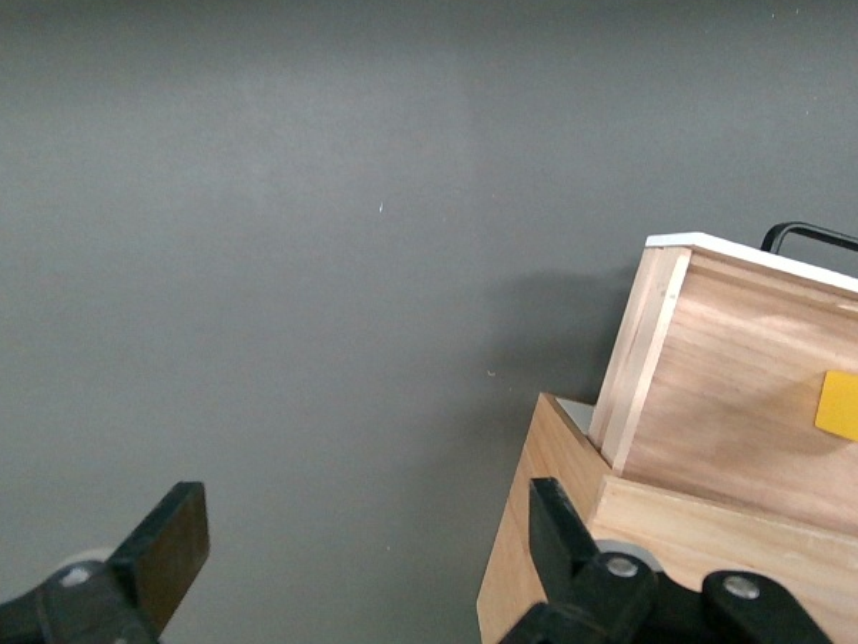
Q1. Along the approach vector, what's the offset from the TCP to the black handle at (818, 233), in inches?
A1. 10.1 inches.

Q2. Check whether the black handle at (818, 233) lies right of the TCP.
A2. Yep.

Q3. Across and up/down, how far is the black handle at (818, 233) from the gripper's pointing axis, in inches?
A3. Right 12.6 inches; up 3.8 inches.

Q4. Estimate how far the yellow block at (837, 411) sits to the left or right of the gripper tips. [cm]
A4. Right 35.3 centimeters.

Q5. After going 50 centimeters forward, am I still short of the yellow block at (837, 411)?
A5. Nope.

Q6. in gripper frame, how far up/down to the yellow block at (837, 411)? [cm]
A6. Down 4.5 centimeters.

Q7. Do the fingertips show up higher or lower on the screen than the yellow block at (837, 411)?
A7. Lower.

